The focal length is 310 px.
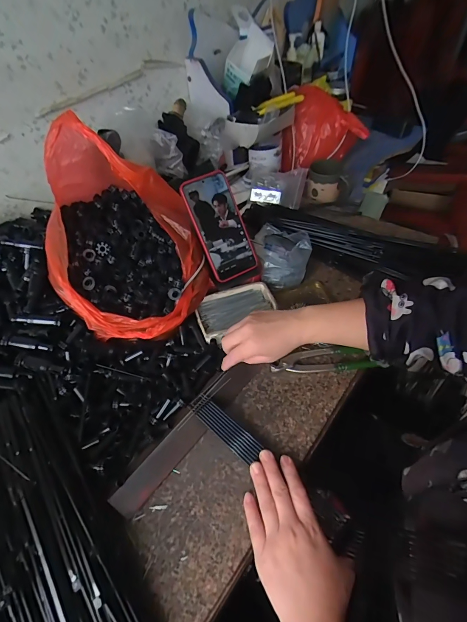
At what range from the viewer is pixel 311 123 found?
83.5cm

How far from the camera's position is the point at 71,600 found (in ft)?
0.940

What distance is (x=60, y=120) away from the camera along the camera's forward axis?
0.414 meters

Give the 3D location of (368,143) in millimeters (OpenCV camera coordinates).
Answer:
(439, -545, 1026)

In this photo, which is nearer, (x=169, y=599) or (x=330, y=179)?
(x=169, y=599)

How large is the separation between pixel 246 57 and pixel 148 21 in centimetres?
27.2

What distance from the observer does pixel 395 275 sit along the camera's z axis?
566 millimetres

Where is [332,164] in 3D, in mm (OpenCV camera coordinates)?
(267, -397, 853)

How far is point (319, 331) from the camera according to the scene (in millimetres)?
403

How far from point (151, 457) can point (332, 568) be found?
0.722 feet

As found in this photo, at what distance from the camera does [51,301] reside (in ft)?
1.515

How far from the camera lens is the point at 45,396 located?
1.320 ft

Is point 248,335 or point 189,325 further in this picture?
point 189,325

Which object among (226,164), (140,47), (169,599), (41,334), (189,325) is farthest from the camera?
(226,164)

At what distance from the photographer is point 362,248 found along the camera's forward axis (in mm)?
572

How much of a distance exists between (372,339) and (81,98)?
0.683 meters

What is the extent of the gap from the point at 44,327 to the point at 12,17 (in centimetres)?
48.6

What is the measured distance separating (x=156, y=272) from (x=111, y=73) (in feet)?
1.544

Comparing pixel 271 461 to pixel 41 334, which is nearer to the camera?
pixel 271 461

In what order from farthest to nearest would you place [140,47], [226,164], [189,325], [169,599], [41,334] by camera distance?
[226,164]
[140,47]
[189,325]
[41,334]
[169,599]

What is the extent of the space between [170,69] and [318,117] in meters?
0.386

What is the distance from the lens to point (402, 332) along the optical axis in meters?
0.357

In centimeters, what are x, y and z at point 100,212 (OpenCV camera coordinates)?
(-20.9, -15.5, 49.6)
